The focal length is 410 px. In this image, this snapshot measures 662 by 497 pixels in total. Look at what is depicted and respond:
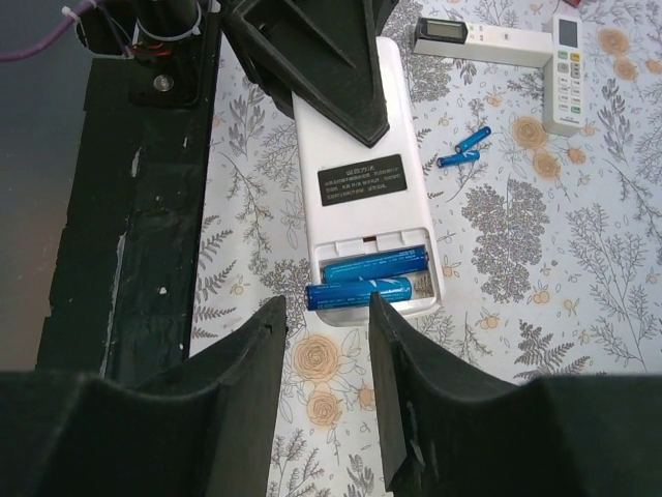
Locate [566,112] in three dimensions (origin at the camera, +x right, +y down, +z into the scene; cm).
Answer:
(24.7, -14.7, 42.2)

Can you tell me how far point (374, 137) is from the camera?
17.3 centimetres

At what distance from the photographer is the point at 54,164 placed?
1.256 feet

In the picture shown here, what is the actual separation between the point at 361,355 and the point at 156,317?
18.1 cm

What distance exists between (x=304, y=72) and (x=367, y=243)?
82mm

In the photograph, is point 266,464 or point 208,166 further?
point 208,166

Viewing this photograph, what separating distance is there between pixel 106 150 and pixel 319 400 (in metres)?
0.309

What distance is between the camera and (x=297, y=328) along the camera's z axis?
0.356m

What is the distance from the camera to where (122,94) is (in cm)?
40.9

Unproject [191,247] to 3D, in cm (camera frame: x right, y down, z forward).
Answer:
(-12.8, -0.5, 37.2)

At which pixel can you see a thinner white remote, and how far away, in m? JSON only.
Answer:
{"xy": [568, 57], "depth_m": 0.443}

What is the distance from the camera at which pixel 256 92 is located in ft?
1.383

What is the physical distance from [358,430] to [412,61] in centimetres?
38.2

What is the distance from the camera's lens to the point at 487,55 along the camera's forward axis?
44.7cm

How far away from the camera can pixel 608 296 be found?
15.27 inches

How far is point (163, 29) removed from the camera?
398 mm

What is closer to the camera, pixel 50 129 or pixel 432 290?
pixel 432 290

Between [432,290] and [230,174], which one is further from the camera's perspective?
[230,174]

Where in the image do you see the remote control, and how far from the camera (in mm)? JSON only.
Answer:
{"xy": [362, 155], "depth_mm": 176}
